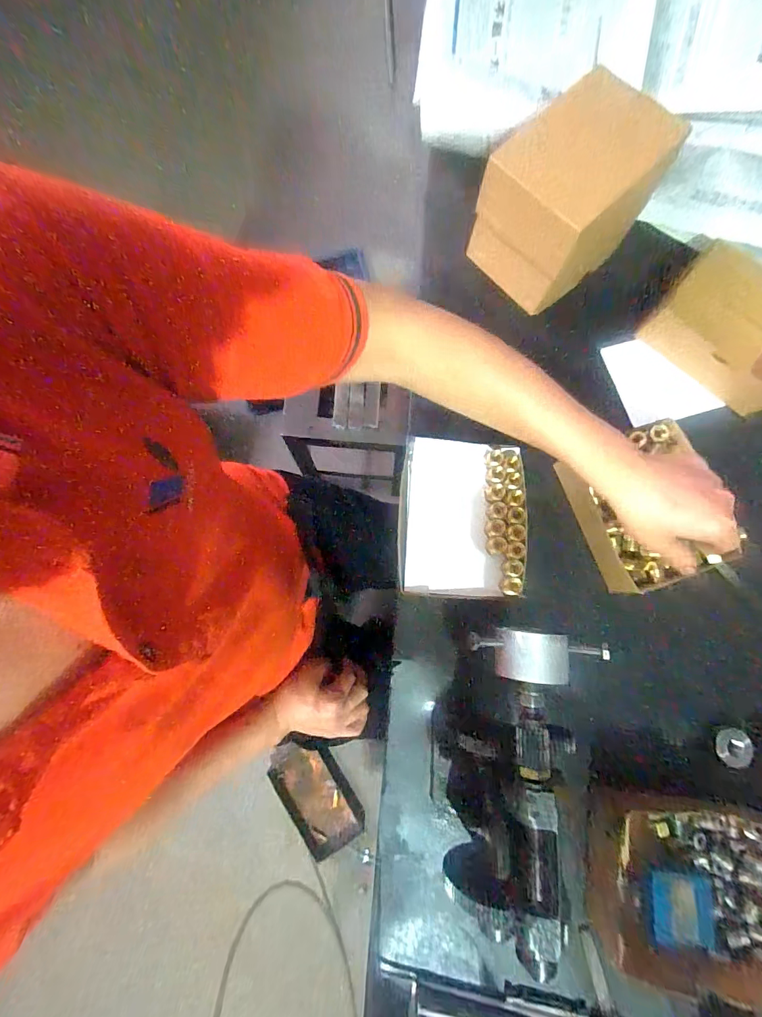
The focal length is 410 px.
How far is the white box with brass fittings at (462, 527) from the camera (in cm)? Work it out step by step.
Opposite edges: (460, 441), (460, 598)
Real span ≈ 15.9 cm
Span in pixels = 598 − 441 = 157 px
Depth = focal length × real span ÷ span in pixels = 410 × 15.9 ÷ 157 = 41.5 cm
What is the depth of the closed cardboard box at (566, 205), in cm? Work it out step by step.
Opposite edges: (481, 271), (654, 99)
Real span ≈ 25.8 cm
Span in pixels = √((654 − 481)² + (271 − 99)²) = 244 px
Depth = focal length × real span ÷ span in pixels = 410 × 25.8 ÷ 244 = 43.4 cm
